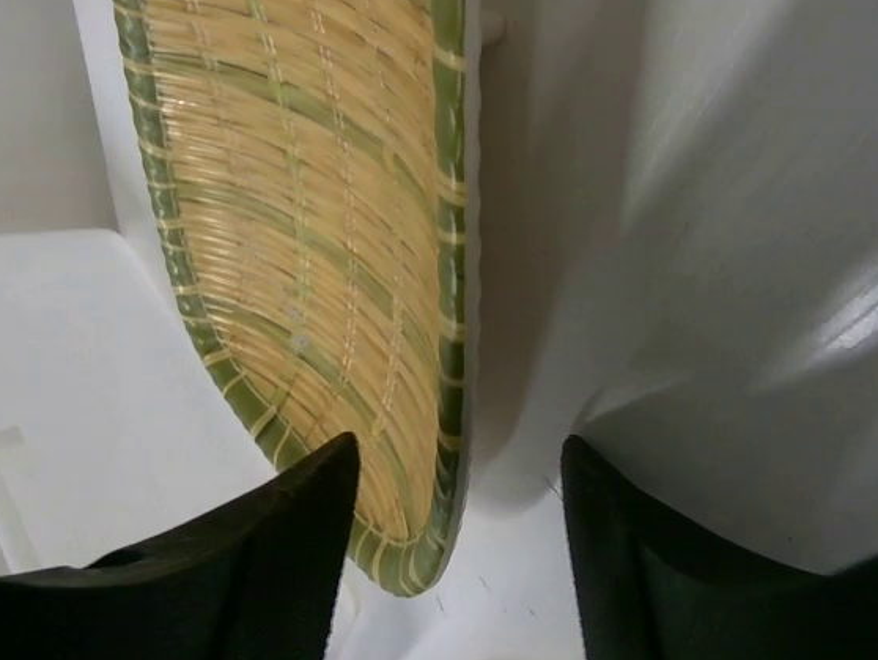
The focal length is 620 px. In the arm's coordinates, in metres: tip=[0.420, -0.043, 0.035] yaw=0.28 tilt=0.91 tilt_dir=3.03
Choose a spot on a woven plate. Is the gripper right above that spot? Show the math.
Woven plate: pixel (299, 120)
Where the gripper would land: (520, 416)
Offset right in the picture: about -0.076 m
Offset up in the picture: about 0.064 m
Picture right, in the arm's axes = (cos(yaw), sin(yaw)) = (cos(0.28), sin(0.28)) = (0.961, 0.276)
Picture up, in the arm's axes = (-sin(yaw), cos(yaw)) = (-0.276, 0.961)
Move = offset right * picture right + offset up * picture up = -0.076 * (0.961, 0.276) + 0.064 * (-0.276, 0.961) = (-0.091, 0.041) m
New position = tip + move = (0.420, -0.043) + (-0.091, 0.041) = (0.329, -0.002) m
Length of the move = sqrt((-0.091)^2 + 0.041^2) = 0.100 m
Lined up (within 0.02 m)? 0.100 >= 0.02, so no
